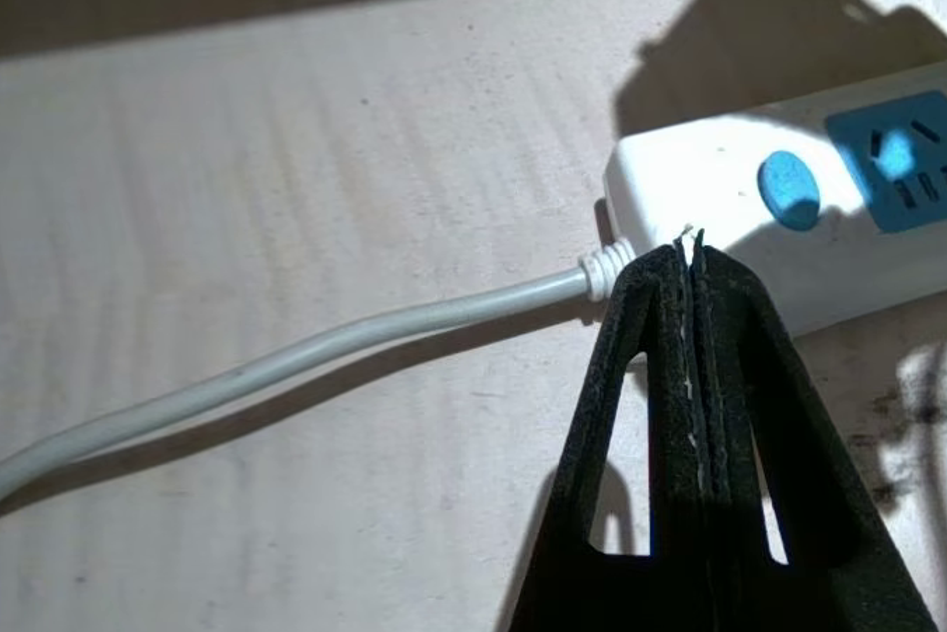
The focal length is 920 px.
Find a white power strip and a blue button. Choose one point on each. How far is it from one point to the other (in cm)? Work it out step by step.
White power strip: pixel (862, 187), depth ≈ 21.1 cm
Blue button: pixel (787, 182), depth ≈ 20.5 cm
Gap in the image plane ≈ 1.8 cm
Depth gap = 21.1 - 20.5 = 0.6 cm
Straight-line distance = sqrt(gap in the image plane^2 + depth gap^2) = sqrt(1.8^2 + 0.6^2) = 1.9 cm
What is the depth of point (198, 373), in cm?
22.5
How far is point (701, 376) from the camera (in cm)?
10.4
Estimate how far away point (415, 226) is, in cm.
24.5
